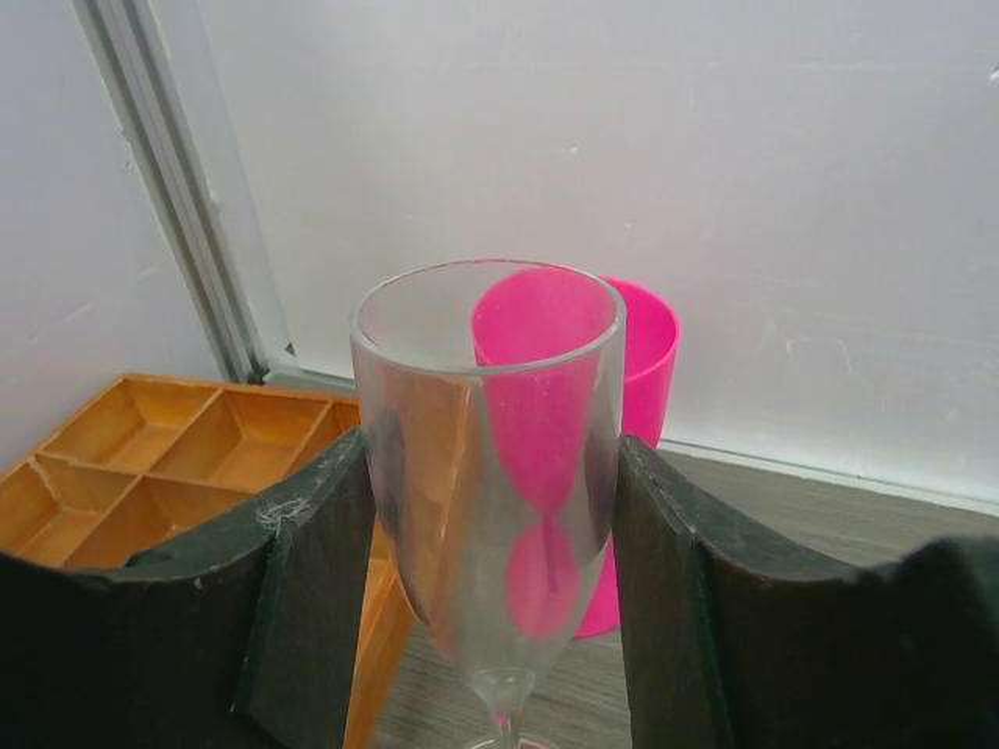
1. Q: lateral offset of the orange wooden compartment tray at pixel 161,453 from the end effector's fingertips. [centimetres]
My estimate is 20.5 cm to the left.
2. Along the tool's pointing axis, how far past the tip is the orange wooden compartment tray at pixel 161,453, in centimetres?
About 11.7 cm.
